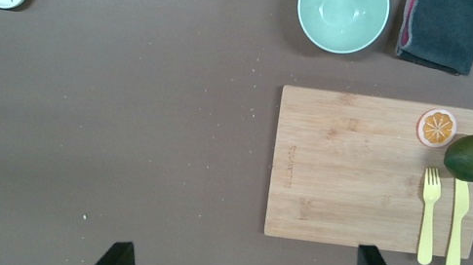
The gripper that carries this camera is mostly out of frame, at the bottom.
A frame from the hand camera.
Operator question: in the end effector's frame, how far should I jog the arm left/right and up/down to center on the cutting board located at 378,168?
17.2 cm to the right, then 6.5 cm down

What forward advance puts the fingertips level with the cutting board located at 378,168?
40.0 cm

